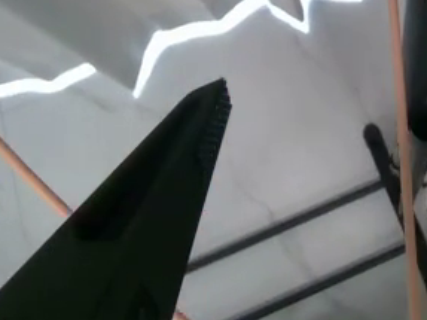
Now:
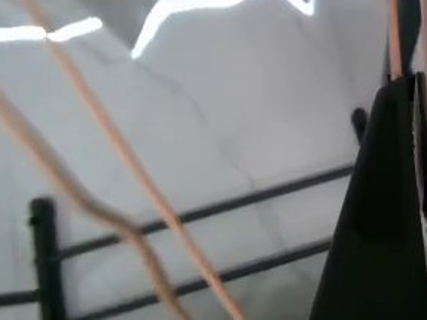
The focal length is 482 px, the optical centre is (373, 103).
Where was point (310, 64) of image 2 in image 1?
[313, 83]
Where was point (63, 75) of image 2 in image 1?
[65, 125]
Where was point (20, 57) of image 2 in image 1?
[20, 112]
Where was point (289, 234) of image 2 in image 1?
[314, 260]
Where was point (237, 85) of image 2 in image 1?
[242, 114]
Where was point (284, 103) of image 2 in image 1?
[293, 126]
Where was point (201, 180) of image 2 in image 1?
[218, 216]
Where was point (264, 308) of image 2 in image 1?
out of view
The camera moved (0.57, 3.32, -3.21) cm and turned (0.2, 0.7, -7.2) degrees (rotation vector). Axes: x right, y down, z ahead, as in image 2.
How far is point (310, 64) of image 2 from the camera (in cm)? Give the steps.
In image 1: (313, 83)
Lens distortion: small
Without the rotation = (313, 83) rotated by (-0.2, -0.7, 7.2) degrees = (310, 77)
Parallax in y = 77 − 64 = 13 px
Pixels from centre = 77 − 103 = -26 px
Depth = (focal length × move down − pixels from centre × move ahead) / parallax = (482 × 3.32 − (-26) × (-3.21)) / 13 = (1600.24 − 83.46) / 13 = 1516.78 / 13 = 116.7 cm
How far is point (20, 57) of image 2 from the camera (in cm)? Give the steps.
In image 1: (20, 112)
Lens distortion: too large to triangulate
Estimated depth ≈ 112.5 cm
